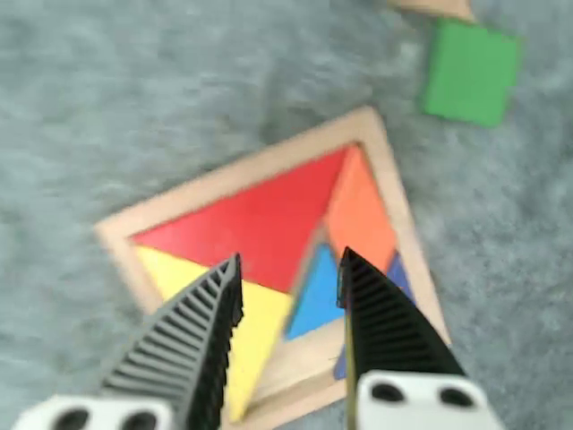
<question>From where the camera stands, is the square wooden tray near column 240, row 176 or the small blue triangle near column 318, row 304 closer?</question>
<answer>The nearer one is the square wooden tray.</answer>
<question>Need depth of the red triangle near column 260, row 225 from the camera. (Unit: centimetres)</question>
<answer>I'd estimate 15.3 centimetres.</answer>
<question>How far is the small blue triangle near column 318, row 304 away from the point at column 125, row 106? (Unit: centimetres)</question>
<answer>Around 10.5 centimetres, point to point.</answer>
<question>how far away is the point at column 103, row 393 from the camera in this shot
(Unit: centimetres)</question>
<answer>7.9 centimetres from the camera.</answer>
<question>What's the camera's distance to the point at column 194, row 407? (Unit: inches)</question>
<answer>It's roughly 3.0 inches from the lens.</answer>
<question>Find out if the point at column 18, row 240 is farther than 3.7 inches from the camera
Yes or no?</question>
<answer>Yes</answer>
